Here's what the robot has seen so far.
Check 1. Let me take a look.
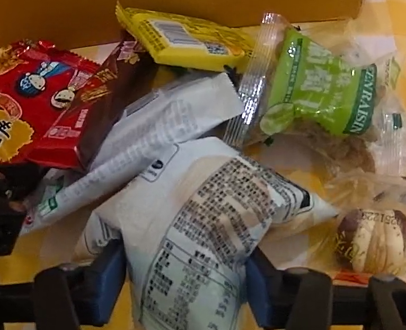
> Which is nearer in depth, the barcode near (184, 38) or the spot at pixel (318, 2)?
barcode near (184, 38)
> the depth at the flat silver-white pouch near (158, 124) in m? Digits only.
0.167
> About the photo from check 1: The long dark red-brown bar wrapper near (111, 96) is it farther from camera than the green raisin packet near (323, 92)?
yep
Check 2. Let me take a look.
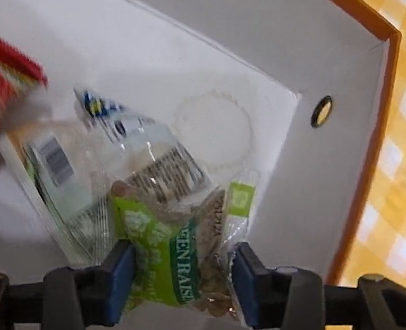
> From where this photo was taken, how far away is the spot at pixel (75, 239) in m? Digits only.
0.187
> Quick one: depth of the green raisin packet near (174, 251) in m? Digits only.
0.128
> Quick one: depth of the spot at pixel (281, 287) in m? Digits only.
0.099
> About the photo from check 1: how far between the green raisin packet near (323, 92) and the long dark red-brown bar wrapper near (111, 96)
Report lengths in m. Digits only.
0.103
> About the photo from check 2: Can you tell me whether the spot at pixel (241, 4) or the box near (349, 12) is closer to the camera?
box near (349, 12)
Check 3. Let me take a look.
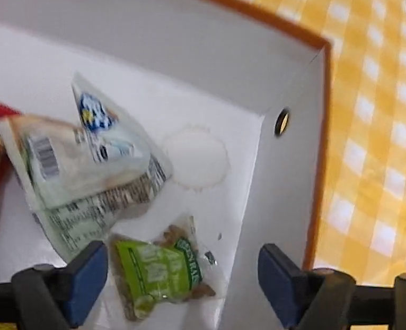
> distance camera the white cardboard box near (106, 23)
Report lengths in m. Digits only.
0.276
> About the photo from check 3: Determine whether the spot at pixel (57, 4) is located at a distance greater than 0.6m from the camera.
nope
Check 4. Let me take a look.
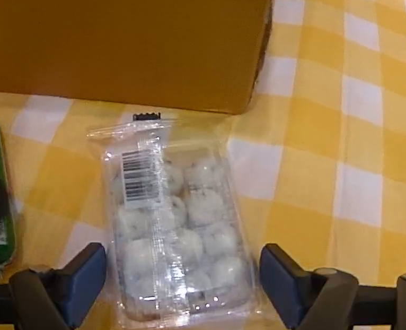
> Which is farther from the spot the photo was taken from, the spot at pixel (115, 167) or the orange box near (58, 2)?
spot at pixel (115, 167)
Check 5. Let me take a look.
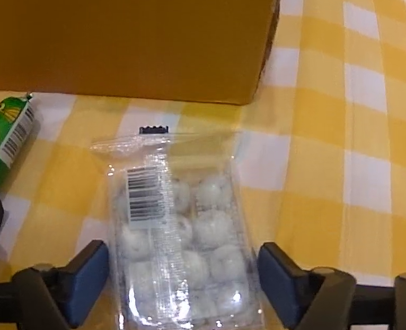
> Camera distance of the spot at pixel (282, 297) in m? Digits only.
0.109
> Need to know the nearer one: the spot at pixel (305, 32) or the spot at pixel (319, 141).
spot at pixel (319, 141)
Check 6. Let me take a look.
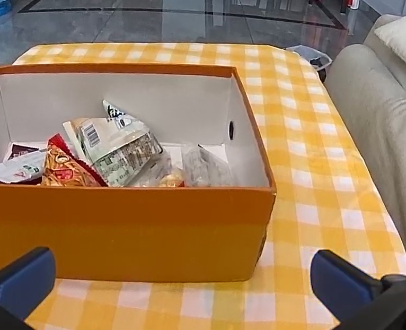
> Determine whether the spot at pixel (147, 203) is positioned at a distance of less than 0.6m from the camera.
yep
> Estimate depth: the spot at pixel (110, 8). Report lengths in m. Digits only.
2.282
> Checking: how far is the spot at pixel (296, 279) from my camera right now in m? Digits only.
0.360
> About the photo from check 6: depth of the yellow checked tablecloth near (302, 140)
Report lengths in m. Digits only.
0.541
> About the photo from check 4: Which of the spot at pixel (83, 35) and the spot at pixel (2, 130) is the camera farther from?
spot at pixel (2, 130)
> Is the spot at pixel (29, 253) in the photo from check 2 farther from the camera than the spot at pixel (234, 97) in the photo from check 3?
nope
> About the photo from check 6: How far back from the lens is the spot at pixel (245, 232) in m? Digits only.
0.312
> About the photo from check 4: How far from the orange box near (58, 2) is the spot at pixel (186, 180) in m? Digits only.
0.092
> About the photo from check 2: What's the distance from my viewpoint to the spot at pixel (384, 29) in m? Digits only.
0.191
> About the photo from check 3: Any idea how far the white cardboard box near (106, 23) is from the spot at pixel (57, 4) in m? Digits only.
0.041
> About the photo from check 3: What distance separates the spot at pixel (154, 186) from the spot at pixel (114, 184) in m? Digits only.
0.031
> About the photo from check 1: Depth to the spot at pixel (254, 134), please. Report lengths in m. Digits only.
0.165
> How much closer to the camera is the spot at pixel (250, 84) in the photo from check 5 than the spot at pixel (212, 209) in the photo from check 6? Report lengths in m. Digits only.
0.108
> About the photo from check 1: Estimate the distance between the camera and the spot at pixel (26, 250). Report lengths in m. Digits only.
0.205
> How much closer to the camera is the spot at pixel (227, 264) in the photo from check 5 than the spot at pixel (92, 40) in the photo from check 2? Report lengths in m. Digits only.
0.120
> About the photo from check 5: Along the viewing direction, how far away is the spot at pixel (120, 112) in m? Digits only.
0.194
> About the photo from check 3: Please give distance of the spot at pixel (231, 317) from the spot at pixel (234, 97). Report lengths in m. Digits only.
0.173
